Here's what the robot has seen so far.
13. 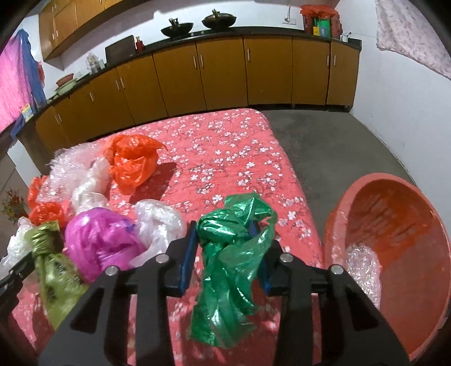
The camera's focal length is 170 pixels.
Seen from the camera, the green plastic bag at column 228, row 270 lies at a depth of 7.8 cm.
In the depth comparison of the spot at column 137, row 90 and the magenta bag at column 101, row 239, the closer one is the magenta bag at column 101, row 239.
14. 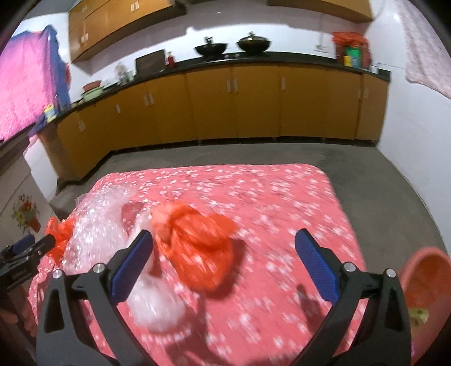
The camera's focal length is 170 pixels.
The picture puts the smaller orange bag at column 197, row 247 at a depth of 15.2 cm.
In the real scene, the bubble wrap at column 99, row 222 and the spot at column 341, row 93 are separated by 165.9 cm, point to point.
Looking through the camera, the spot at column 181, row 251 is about 15.2 cm away.
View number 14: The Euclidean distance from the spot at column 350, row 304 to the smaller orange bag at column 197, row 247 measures 13.4 cm.
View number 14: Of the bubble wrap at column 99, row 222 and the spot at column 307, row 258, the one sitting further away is the bubble wrap at column 99, row 222.
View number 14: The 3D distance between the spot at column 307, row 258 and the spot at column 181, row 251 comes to 11.2 cm.
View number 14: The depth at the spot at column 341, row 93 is 106.2 cm.
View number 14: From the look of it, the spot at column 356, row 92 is 101.0 cm from the camera.
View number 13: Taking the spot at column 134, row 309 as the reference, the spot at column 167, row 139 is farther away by 19.6 cm.
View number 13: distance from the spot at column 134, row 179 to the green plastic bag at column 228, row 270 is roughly 15.0 cm
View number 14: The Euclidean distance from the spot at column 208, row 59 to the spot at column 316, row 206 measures 158.7 cm.
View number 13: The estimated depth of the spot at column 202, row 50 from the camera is 106.0 cm.
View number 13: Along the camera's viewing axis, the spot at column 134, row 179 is 17.6 cm out.
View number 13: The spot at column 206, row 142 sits 27.5 cm from the camera.
